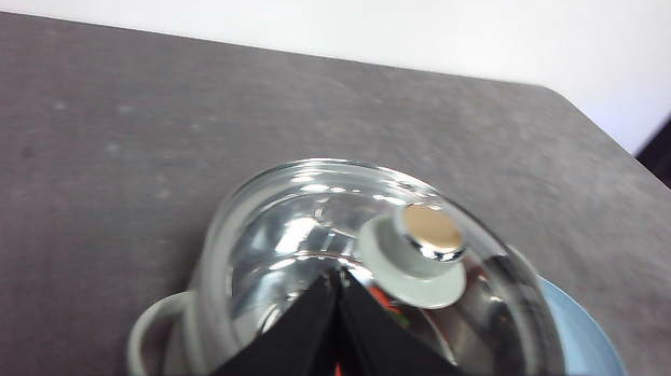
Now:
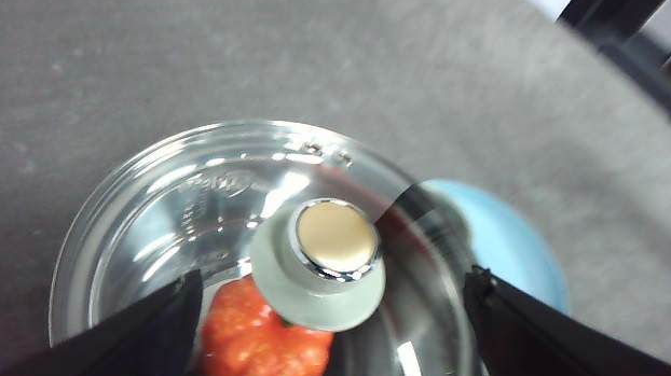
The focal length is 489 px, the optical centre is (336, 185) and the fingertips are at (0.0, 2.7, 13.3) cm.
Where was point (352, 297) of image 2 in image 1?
[436, 285]
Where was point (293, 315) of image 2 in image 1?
[393, 288]
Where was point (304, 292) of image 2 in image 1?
[401, 274]
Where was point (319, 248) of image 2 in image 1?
[419, 233]
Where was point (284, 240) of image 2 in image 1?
[388, 231]
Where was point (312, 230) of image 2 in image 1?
[413, 220]
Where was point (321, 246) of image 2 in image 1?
[420, 232]
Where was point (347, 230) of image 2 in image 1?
[440, 226]
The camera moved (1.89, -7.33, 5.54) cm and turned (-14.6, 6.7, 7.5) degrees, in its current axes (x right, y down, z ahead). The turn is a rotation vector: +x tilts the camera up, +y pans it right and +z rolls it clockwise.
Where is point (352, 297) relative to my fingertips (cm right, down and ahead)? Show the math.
Match in image 1: (436, 285)
Lens distortion: small
Without the rotation = (436, 285) rotated by (14.6, -6.7, -7.5) degrees = (380, 149)
Parallax in y = 149 - 297 = -148 px
Pixels from centre = 149 - 185 = -36 px
Depth = (focal length * move down - pixels from centre * move ahead) / parallax = (489 * (-7.33) - (-36) * 5.54) / (-148) = (-3584.37 - (-199.44)) / (-148) = -3384.93 / (-148) = 22.9 cm
Right of the camera = (x - centre x) * depth / focal length = (352 - 336) * 22.9 / 489 = 0.7 cm
Down from the camera = (y - centre y) * depth / focal length = (297 - 185) * 22.9 / 489 = 5.2 cm
Offset = (right, down, depth) - fingertips = (0.7, 5.2, 22.9) - (0.0, 2.7, 13.3) = (0.7, 2.5, 9.6) cm
Between the fingers? no
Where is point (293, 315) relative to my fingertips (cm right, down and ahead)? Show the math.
Match in image 1: (393, 288)
Lens distortion: small
Without the rotation = (393, 288) rotated by (14.6, -6.7, -7.5) degrees = (339, 157)
Parallax in y = 157 - 315 = -158 px
Pixels from centre = 157 - 185 = -28 px
Depth = (focal length * move down - pixels from centre * move ahead) / parallax = (489 * (-7.33) - (-28) * 5.54) / (-158) = (-3584.37 - (-155.12)) / (-158) = -3429.25 / (-158) = 21.7 cm
Right of the camera = (x - centre x) * depth / focal length = (293 - 336) * 21.7 / 489 = -1.9 cm
Down from the camera = (y - centre y) * depth / focal length = (315 - 185) * 21.7 / 489 = 5.8 cm
Offset = (right, down, depth) - fingertips = (-1.9, 5.8, 21.7) - (0.0, 2.7, 13.3) = (-1.9, 3.1, 8.4) cm
Between the fingers? no
